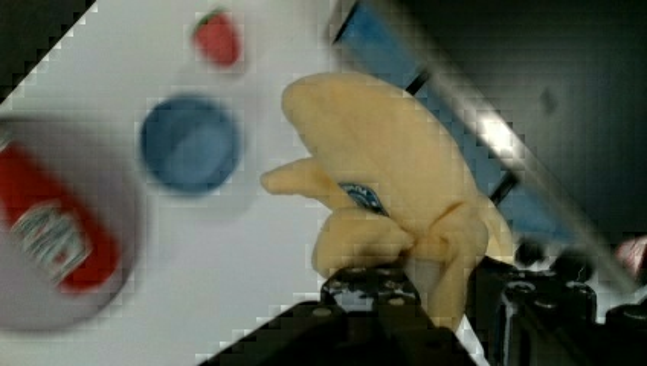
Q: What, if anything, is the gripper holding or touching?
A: The gripper is holding a soft, pale yellow plush object that resembles a peeled banana.
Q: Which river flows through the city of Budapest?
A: The Danube
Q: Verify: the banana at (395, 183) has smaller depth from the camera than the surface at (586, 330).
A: No
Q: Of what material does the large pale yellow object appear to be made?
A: Soft plush fabric
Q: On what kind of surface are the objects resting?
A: A white, flat surface
